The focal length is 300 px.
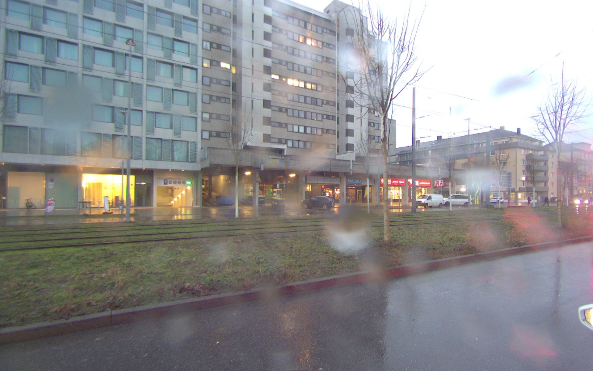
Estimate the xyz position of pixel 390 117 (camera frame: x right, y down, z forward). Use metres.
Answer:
(2.22, -1.64, 7.38)

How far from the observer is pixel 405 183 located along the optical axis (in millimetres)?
54897

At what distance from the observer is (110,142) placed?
31.8 meters

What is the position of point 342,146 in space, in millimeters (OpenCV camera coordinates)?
(8803, -7904, 60580)

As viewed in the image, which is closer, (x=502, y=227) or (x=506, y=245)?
(x=506, y=245)

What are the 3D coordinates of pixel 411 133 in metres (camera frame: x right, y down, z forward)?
(9.17, -4.22, 24.71)

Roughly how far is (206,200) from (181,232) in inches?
1411

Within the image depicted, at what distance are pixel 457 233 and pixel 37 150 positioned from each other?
3539 cm

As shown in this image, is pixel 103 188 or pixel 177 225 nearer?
pixel 177 225

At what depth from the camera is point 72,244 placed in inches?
290

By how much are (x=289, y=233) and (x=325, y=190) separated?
144ft

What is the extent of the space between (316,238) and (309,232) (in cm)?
82

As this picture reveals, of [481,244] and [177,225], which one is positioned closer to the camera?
[481,244]

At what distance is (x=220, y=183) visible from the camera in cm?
5386

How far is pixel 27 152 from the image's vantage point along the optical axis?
28181 millimetres

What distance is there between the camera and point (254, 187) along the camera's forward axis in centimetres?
4022

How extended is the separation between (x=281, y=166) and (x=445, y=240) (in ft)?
108

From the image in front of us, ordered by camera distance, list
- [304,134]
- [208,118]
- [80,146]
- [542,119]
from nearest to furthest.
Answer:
[542,119] → [80,146] → [208,118] → [304,134]

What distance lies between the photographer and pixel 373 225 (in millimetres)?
11669

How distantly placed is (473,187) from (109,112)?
186 ft

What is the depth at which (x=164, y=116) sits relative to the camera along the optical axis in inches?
1414

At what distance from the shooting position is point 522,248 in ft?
25.8

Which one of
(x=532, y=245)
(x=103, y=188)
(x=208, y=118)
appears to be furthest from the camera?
(x=208, y=118)
